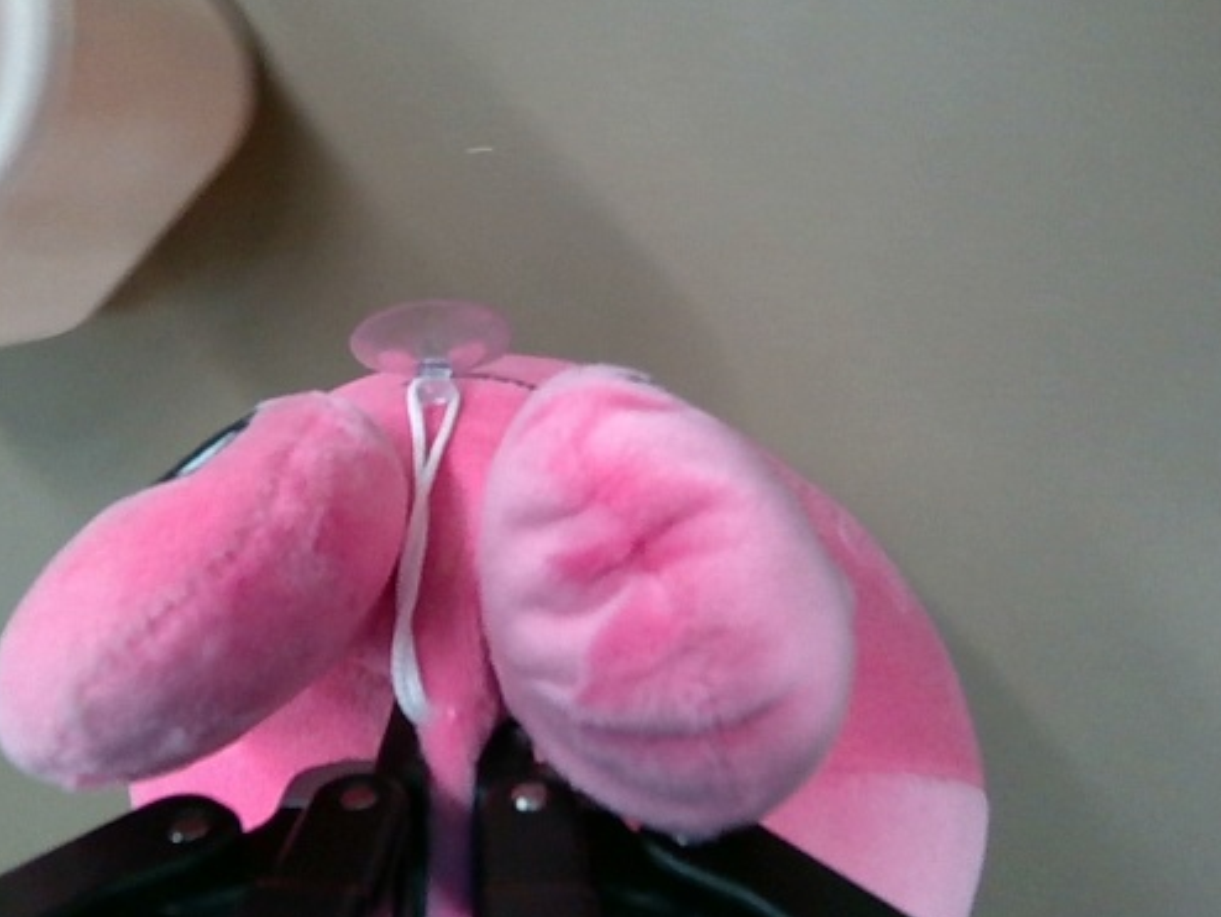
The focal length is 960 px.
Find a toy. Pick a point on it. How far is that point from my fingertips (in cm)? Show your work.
Where the fingertips would meet: at (474, 730), depth ~ 16.4 cm
Toy: at (478, 537), depth ~ 13.0 cm
Forward = object depth - fingertip depth = 13.0 - 16.4 = -3.4 cm
Right of the fingertips ~ 0.3 cm
Down from the fingertips ~ -3.9 cm
Distance = sqrt(forward**2 + right**2 + down**2) = sqrt((-3.4)**2 + 0.3**2 + (-3.9)**2) = 5.2 cm
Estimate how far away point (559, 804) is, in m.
0.12
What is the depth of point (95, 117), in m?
0.32
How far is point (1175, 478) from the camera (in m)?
0.31
